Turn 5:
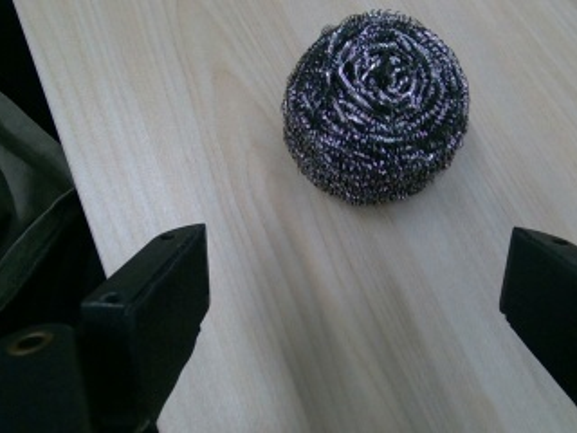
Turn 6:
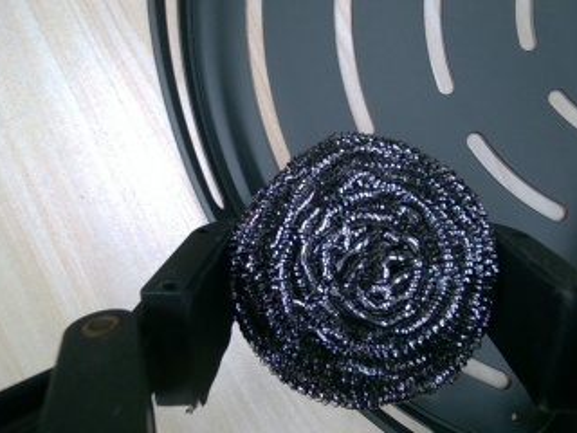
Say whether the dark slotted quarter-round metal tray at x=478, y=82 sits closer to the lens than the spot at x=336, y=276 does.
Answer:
No.
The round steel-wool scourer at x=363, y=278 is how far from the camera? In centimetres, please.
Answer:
7 cm.
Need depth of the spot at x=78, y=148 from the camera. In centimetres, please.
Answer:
19 cm.
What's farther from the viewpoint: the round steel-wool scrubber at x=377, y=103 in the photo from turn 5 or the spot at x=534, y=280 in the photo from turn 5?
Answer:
The round steel-wool scrubber at x=377, y=103 in the photo from turn 5.
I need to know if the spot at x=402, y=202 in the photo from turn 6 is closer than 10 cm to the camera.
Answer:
Yes.
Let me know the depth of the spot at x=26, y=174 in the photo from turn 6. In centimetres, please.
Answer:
19 cm.
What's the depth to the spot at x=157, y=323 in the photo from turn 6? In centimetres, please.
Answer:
7 cm.
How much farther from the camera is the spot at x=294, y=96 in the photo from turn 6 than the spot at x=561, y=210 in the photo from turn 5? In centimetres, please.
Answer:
4 cm.
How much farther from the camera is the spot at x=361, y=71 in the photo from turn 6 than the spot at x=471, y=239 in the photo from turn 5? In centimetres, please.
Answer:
3 cm.
